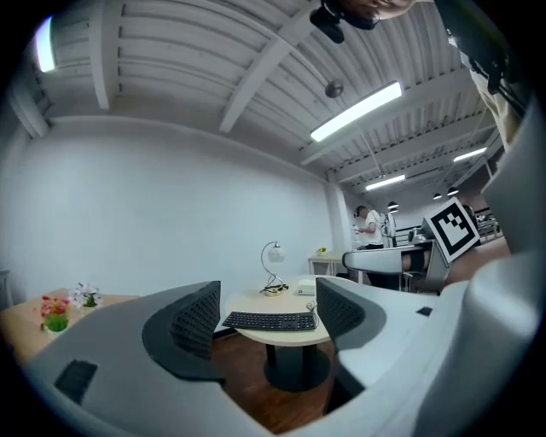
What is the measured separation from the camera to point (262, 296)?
841mm

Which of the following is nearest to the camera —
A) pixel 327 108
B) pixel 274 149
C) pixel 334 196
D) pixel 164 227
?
pixel 164 227

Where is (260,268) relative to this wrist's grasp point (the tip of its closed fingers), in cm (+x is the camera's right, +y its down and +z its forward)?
(-16.8, 66.0, 158.7)

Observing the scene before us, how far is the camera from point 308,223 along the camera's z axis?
2648mm

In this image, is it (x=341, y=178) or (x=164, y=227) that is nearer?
(x=164, y=227)

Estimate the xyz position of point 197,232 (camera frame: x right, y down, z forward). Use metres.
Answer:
(-0.808, 0.172, 1.275)

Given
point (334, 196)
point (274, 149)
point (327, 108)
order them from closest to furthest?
1. point (327, 108)
2. point (274, 149)
3. point (334, 196)

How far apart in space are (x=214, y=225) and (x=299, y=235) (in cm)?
155.6

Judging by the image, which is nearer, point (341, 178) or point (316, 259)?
point (316, 259)

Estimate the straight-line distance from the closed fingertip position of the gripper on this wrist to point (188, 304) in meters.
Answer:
0.08

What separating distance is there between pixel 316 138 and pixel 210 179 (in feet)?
4.87

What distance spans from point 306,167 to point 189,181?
2511 millimetres

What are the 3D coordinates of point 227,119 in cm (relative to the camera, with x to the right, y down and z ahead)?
(-58.2, -126.8, 138.9)

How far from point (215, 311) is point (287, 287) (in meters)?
1.04

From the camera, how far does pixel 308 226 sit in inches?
103.42

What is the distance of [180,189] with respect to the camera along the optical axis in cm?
122.0

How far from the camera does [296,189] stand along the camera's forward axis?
2591 millimetres

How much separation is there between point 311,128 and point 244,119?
1222mm

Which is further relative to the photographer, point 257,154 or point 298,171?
point 298,171

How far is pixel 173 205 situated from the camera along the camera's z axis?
3.793 ft

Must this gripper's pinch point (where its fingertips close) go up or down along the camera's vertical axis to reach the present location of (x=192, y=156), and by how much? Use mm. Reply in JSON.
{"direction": "up", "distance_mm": 787}

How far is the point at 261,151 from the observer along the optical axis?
2.02 m

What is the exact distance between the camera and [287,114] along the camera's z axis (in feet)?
5.72

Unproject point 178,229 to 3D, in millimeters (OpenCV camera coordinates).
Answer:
(-962, 129, 1155)

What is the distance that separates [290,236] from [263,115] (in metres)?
2.05

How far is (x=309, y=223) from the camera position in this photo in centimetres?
266.1

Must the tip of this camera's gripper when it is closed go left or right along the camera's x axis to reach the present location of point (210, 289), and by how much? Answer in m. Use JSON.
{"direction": "left", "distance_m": 0.047}
